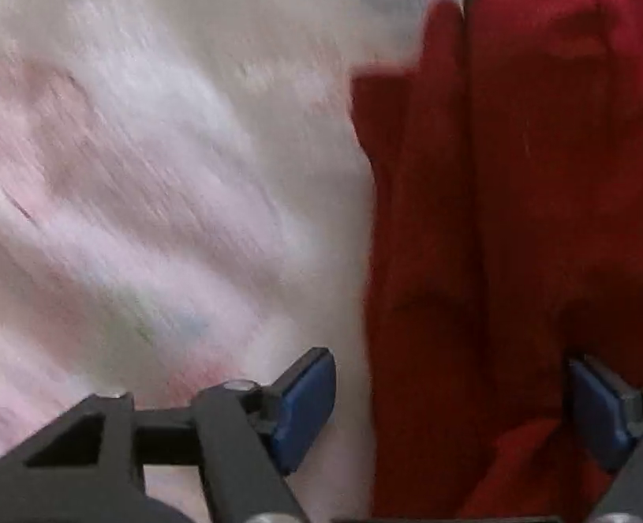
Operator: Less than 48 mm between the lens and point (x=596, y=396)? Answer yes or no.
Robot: no
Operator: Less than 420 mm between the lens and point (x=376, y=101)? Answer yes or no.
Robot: yes
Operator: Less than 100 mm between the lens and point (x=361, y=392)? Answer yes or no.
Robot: no
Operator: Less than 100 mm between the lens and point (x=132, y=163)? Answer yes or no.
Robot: no
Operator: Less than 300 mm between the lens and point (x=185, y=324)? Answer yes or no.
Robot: yes
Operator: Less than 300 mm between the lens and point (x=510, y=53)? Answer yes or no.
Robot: yes
